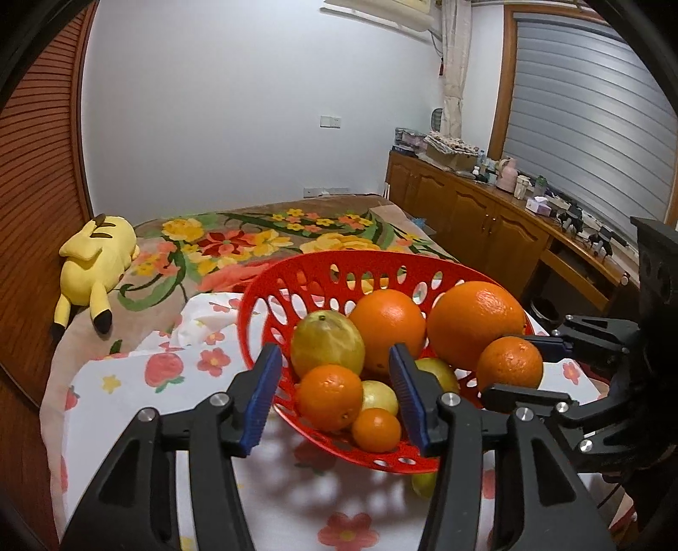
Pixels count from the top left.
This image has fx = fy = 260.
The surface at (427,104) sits 188 cm from the camera.
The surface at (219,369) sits 24 cm from the camera.
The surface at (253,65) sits 125 cm from the camera.
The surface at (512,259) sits 123 cm from the camera.
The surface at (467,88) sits 150 cm from the camera.
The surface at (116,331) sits 49 cm from the camera.
